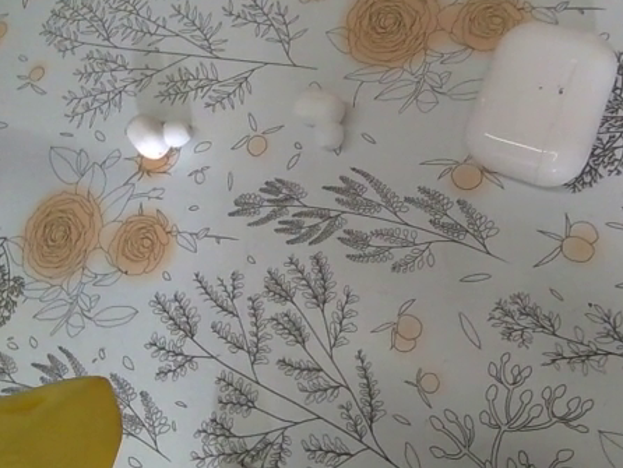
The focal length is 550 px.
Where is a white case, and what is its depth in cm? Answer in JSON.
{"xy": [539, 106], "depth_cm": 19.0}
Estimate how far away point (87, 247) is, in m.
0.24
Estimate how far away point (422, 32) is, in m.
0.23
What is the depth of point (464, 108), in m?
0.22
